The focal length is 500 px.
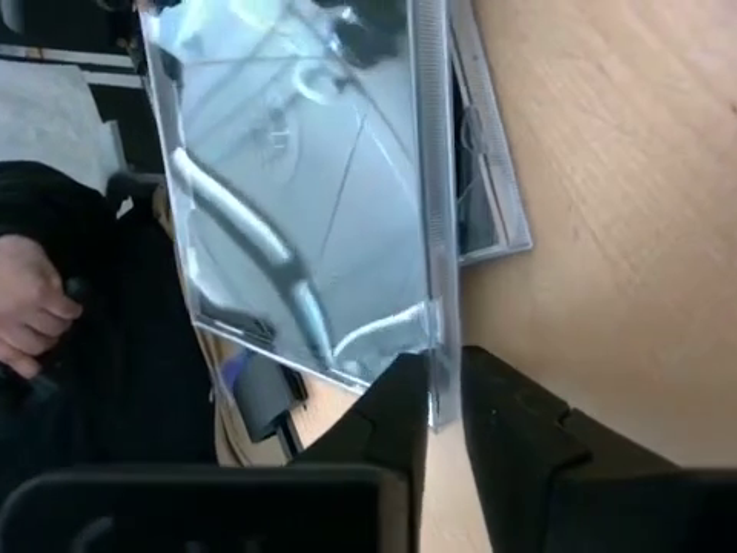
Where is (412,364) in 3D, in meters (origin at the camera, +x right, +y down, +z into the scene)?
(0.008, 0.016, 0.093)

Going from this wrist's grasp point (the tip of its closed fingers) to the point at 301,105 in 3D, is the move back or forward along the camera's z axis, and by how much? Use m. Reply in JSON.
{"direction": "forward", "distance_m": 0.031}

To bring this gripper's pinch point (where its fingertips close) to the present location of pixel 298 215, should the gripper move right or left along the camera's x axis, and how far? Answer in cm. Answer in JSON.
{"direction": "left", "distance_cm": 3.7}

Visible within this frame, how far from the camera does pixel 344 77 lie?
12.6 cm

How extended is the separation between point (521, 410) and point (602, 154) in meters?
0.049

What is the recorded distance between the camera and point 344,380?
0.149 meters

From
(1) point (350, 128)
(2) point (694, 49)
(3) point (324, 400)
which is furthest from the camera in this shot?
(3) point (324, 400)

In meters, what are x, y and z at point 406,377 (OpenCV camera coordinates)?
(0.007, 0.017, 0.087)

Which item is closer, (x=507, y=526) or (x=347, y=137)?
(x=507, y=526)

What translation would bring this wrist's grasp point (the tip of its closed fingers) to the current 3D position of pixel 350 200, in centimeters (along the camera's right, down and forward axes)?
(-2.1, -3.9, 2.5)

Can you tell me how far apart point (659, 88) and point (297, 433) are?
0.170 meters

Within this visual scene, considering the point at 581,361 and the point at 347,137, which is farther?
the point at 347,137

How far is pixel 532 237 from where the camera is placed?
0.102m

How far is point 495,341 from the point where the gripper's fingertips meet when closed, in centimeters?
1.4

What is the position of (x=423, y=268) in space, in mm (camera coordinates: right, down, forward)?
(13, -2, 117)

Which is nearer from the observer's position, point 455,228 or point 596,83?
point 596,83

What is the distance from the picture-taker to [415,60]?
4.13 inches

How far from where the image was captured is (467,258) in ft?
0.367

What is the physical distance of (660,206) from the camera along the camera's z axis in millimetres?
82

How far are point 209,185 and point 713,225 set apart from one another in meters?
0.150

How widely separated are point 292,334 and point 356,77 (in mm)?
81

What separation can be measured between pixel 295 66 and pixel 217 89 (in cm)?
3.9

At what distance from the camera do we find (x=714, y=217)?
0.077m

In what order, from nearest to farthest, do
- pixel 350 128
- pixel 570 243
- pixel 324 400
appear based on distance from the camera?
pixel 570 243, pixel 350 128, pixel 324 400

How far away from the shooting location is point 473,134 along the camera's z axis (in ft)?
0.348

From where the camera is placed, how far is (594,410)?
0.319 ft
